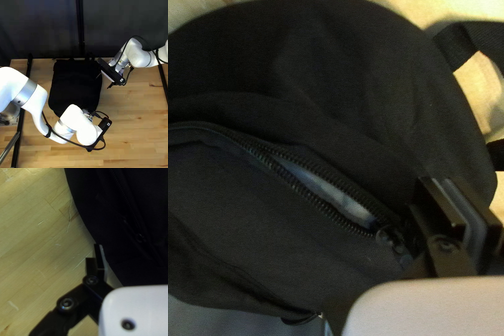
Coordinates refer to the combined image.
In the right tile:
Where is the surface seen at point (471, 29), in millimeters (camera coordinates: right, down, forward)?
(79, -81, 220)

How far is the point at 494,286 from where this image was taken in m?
0.083

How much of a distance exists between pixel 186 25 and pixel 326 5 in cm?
10.8

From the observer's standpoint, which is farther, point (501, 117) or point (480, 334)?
point (501, 117)

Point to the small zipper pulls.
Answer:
(393, 245)

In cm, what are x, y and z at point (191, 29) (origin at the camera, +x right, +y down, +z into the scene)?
(-10.4, -10.0, 25.0)

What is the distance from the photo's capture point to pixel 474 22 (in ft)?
0.720

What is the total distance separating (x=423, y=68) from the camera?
22.2 cm

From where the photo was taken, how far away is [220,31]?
23.8cm

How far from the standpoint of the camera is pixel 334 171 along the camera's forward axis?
16.9 centimetres

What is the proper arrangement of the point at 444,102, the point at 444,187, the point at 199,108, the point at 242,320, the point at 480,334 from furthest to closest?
the point at 242,320 > the point at 444,102 > the point at 199,108 > the point at 444,187 > the point at 480,334

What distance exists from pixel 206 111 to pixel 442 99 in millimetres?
143

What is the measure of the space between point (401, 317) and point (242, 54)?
197 mm

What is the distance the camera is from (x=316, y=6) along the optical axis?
219mm

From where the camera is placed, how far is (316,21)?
0.711ft

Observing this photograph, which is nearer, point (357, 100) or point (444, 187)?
point (444, 187)

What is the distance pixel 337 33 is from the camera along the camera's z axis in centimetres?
21.3
